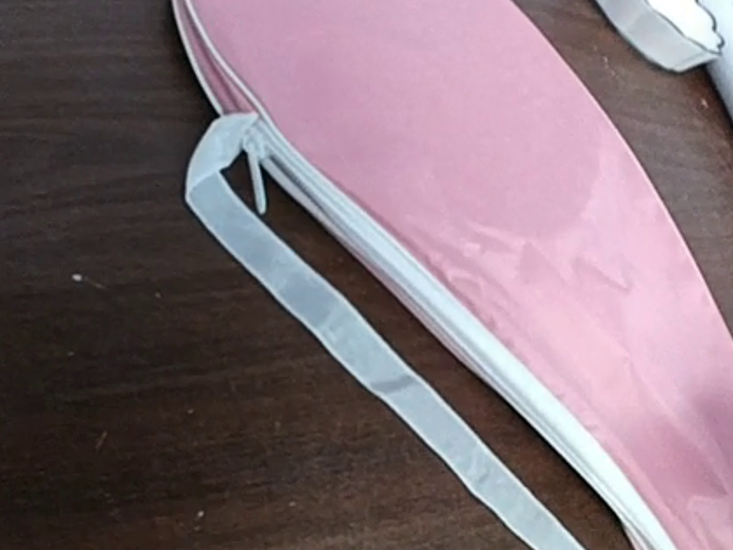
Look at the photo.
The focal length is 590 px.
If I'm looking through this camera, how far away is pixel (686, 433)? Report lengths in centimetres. 26.8 centimetres
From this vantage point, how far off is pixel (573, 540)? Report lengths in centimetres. 22.5 centimetres
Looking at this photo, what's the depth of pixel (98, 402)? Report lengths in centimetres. 17.3 centimetres
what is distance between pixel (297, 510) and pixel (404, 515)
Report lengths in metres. 0.040 metres
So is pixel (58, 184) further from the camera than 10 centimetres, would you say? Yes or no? yes
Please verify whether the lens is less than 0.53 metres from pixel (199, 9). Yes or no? yes
